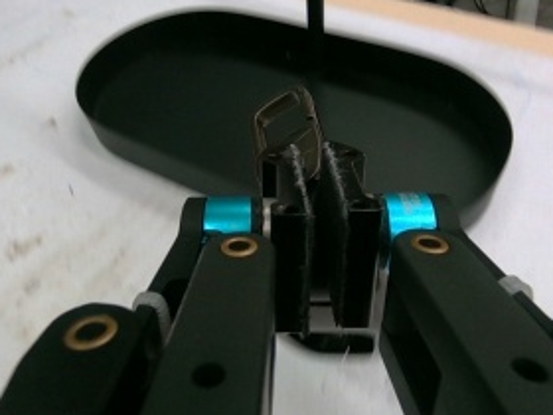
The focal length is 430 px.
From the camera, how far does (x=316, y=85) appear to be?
323 mm

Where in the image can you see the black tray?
(151,145)

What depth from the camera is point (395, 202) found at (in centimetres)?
9.3

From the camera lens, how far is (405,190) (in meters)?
0.254

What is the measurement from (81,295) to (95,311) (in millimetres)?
185

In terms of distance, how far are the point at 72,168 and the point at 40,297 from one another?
97mm

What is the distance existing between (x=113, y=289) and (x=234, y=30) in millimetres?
234

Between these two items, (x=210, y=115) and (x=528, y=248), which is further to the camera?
(x=210, y=115)

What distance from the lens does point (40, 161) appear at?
11.73 inches

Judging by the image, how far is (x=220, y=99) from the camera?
0.323 metres

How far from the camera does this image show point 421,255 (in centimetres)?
7.3

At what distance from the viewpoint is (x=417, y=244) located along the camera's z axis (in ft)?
0.249

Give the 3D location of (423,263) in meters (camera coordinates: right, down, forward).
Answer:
(0.024, 0.009, 0.071)

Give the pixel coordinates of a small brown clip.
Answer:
(287, 123)

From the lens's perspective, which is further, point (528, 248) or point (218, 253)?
point (528, 248)

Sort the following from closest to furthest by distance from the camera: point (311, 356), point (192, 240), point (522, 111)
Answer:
point (192, 240)
point (311, 356)
point (522, 111)

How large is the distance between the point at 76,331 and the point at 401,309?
0.177ft

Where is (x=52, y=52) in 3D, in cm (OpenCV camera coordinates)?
(-20.6, -14.3, 39.0)

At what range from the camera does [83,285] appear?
9.10 inches
